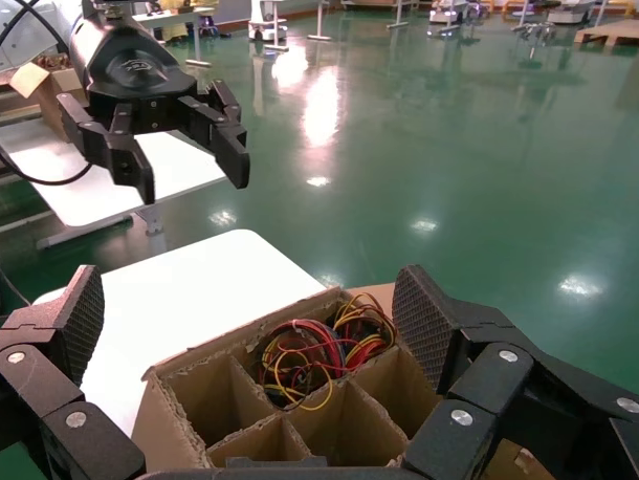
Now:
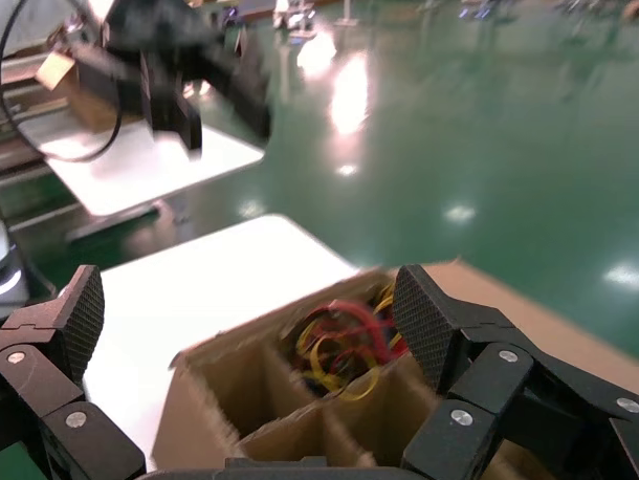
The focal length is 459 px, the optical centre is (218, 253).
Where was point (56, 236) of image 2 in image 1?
[27, 244]
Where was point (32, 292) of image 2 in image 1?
[1, 302]
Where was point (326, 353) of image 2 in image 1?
[287, 367]
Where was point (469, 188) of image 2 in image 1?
[433, 201]
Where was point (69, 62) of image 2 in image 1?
[44, 71]
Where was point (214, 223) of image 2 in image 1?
[186, 234]
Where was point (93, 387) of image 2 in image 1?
hidden
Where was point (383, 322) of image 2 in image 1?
[340, 338]
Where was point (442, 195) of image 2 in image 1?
[408, 208]
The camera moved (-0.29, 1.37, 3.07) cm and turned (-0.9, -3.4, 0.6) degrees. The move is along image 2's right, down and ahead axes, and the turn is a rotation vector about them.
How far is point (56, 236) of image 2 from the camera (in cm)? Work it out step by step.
Match in image 1: (27, 244)
Lens distortion: small
Without the rotation = (27, 244) rotated by (0.9, 3.4, -0.6) degrees = (58, 239)
Parallax in y = 239 - 236 = 3 px, too small to triangulate
Estimated depth ~ 245.6 cm
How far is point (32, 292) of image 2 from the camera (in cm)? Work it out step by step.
Match in image 1: (1, 302)
Lens distortion: small
Without the rotation = (1, 302) rotated by (0.9, 3.4, -0.6) degrees = (34, 296)
Parallax in y = 296 - 292 = 4 px, too small to triangulate
Estimated depth ~ 203.1 cm
